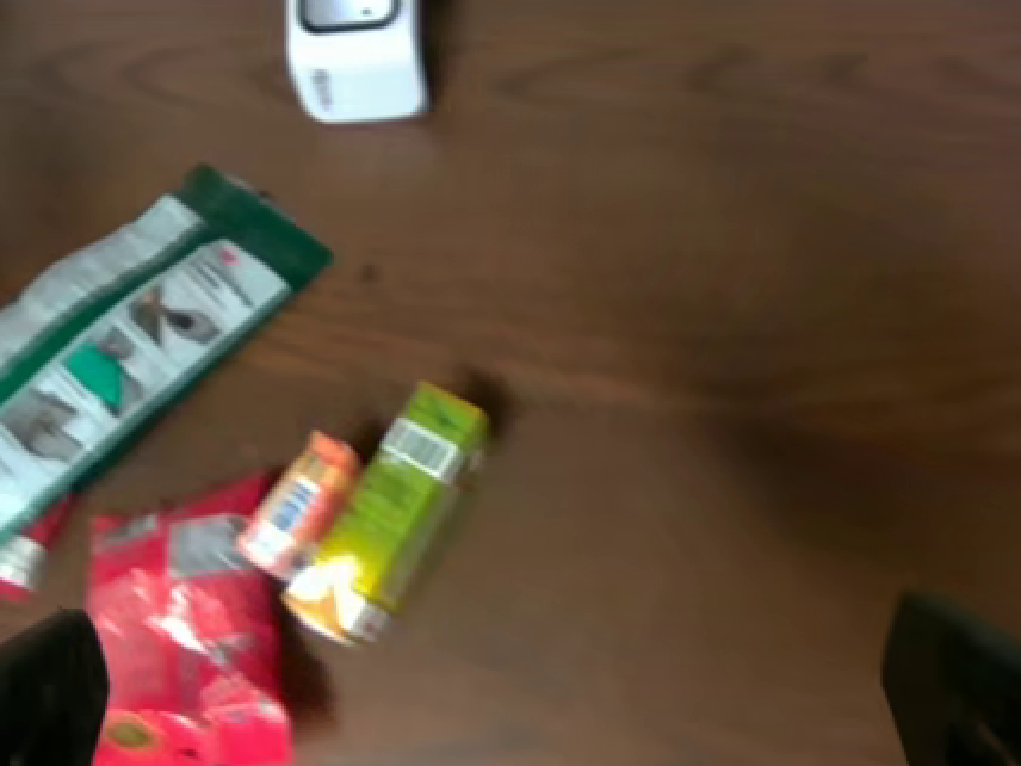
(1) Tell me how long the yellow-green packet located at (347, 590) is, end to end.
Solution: 5.1 in
